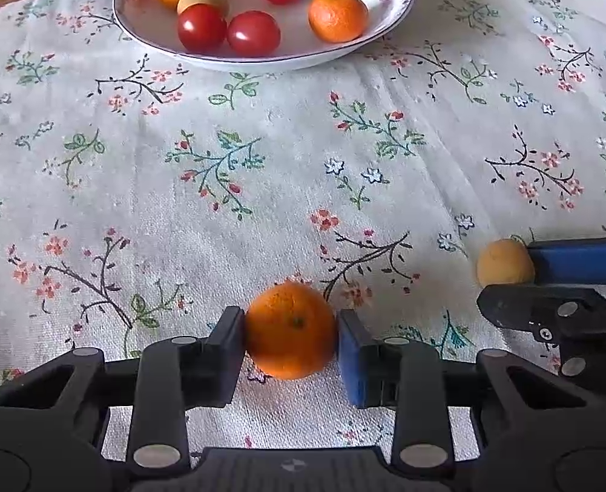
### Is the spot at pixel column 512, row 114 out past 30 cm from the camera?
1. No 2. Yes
1. No

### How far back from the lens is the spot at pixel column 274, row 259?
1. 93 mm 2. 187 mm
2. 187 mm

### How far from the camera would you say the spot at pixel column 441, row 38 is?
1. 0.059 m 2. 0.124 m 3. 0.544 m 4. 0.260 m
4. 0.260 m

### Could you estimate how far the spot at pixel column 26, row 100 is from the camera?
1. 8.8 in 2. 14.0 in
1. 8.8 in

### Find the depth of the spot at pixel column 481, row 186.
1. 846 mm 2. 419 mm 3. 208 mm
3. 208 mm

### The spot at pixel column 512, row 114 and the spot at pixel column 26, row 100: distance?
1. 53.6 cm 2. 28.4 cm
2. 28.4 cm

